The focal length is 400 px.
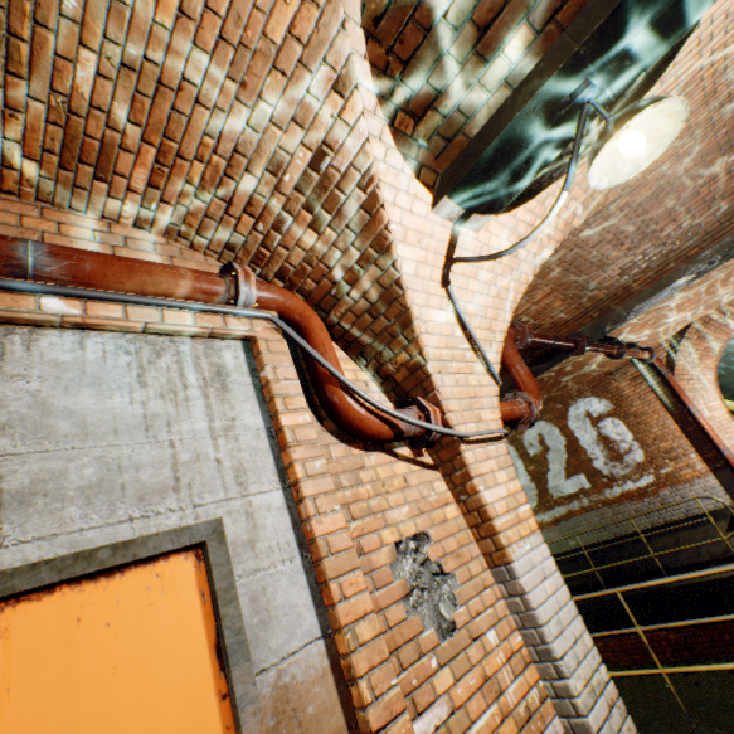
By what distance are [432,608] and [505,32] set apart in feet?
10.0

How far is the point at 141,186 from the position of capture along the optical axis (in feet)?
7.38

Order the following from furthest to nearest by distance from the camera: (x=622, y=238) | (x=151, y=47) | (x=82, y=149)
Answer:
(x=622, y=238)
(x=82, y=149)
(x=151, y=47)

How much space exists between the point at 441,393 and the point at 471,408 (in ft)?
1.20

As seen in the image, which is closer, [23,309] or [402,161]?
[23,309]

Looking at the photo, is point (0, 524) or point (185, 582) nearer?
point (0, 524)

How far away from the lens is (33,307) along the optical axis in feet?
5.54

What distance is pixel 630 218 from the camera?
464 cm

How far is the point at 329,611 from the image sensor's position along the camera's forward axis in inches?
71.7

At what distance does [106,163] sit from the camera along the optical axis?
6.85 feet

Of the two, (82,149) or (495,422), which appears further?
(495,422)

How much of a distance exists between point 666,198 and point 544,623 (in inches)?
182

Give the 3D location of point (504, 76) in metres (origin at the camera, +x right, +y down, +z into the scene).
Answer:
(0.73, -1.56, 2.15)

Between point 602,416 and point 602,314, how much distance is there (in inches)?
220

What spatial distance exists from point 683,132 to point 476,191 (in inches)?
101

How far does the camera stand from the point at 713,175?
4.40 m

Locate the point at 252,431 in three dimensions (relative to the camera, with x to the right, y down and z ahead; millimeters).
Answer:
(-598, 333, 2100)

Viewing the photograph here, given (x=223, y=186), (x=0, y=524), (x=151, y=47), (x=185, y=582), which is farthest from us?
(x=223, y=186)

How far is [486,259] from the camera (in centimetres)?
262

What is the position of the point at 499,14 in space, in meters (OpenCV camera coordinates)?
(0.63, -1.69, 1.92)

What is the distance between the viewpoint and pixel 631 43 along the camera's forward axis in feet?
6.77

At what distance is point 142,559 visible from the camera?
60.5 inches

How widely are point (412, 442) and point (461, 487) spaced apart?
46 centimetres
